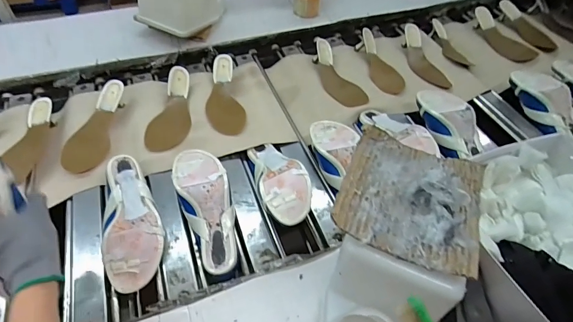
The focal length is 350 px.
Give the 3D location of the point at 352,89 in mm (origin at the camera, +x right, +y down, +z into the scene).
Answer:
(160, -174, 849)

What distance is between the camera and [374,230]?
1.249 feet

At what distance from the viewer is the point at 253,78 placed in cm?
87.0

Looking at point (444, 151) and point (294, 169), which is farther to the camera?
point (444, 151)

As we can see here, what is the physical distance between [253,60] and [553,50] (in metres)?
0.898

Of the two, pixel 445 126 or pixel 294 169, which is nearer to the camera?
pixel 294 169

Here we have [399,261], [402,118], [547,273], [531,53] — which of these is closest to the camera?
[399,261]

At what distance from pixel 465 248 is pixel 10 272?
0.462 meters

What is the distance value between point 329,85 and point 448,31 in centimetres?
53.8

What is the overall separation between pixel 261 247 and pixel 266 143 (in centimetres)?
24.2

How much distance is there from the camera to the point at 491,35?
1.082 metres

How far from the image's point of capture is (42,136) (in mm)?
740

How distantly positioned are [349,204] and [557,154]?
456 mm

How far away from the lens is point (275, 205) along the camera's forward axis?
57.0 cm

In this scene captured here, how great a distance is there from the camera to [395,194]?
415 mm

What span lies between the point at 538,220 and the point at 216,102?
2.112 ft

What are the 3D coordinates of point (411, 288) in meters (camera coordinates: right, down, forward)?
(0.130, 0.133, 0.366)

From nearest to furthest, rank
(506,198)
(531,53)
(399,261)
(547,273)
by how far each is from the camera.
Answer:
(399,261) → (547,273) → (506,198) → (531,53)

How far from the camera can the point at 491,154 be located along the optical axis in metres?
0.578

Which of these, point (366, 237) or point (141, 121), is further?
point (141, 121)

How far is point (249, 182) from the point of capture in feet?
2.205

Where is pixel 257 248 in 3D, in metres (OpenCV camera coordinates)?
(-0.049, 0.145, 0.579)

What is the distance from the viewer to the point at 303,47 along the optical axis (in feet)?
3.336
